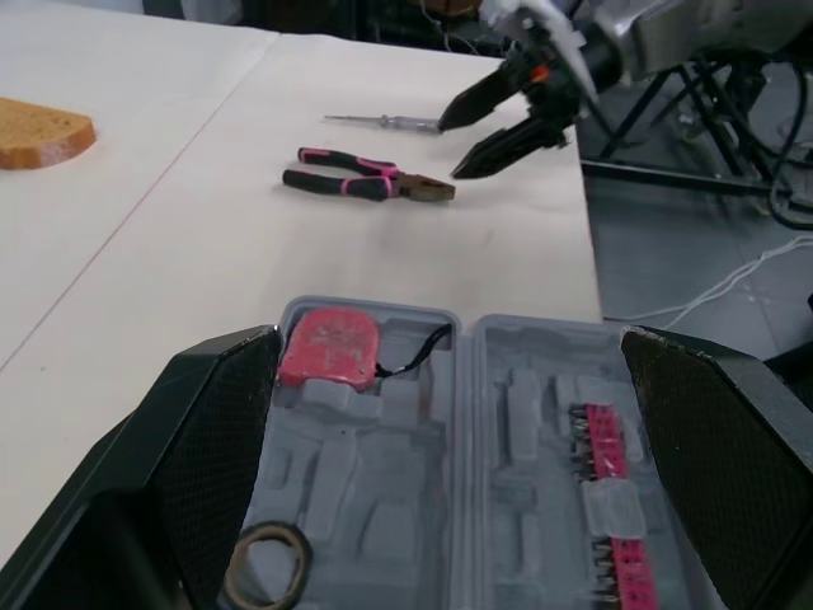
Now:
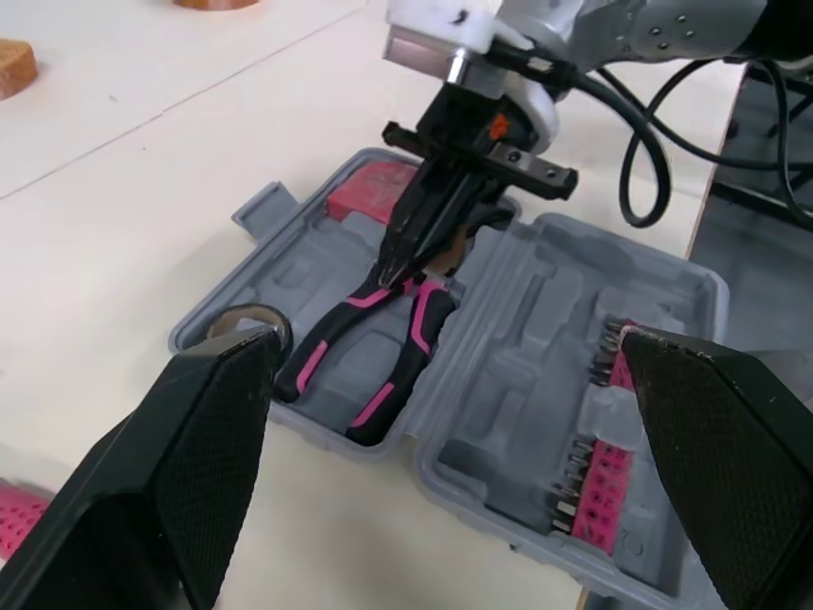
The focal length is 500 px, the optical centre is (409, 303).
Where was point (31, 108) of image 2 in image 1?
out of view
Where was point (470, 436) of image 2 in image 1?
[506, 575]
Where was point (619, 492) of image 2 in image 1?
[648, 584]
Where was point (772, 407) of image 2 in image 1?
on the gripper
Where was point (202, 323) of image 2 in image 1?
hidden
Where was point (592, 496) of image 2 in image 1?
[629, 596]
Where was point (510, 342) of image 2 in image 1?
[502, 464]
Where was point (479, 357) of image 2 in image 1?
[487, 496]
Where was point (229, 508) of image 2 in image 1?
on the gripper
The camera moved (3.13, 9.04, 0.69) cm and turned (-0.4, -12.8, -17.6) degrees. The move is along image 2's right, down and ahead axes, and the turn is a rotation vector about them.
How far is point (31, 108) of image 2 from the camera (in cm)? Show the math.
Same point in image 1: out of view, so can't triangulate
Estimated depth ≈ 38.6 cm
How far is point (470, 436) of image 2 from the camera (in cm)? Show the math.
Same point in image 1: (506, 575)
Lens distortion: small
Without the rotation = (506, 575) rotated by (0.4, 12.8, 17.6) degrees = (533, 619)
Disparity in y = 619 - 436 = 183 px
Pixels from centre = 619 - 303 = 316 px
Depth = (focal length × move down - pixels from centre × move ahead) / disparity = (500 × 9.04 - 316 × 0.69) / 183 = (4520 - 218.04) / 183 = 4301.96 / 183 = 23.5 cm
